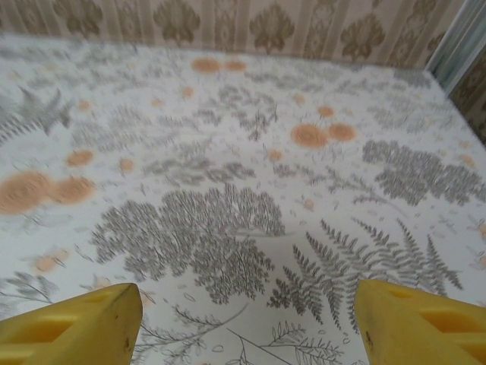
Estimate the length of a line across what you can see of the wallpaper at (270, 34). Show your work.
Actual size ≈ 63.7 cm
Endpoints: (28, 34), (443, 34)
Size in the image = 443 - 28 = 415 px
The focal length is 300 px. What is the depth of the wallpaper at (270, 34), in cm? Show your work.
Depth = focal length × actual size / size in the image = 300 × 63.7 / 415 = 46.0 cm
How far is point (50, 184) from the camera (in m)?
0.260
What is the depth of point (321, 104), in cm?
37.4
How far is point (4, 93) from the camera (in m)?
0.331
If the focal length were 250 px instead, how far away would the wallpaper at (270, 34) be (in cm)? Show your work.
Depth = focal length × actual size / size in the image = 250 × 63.7 / 415 = 38.4 cm
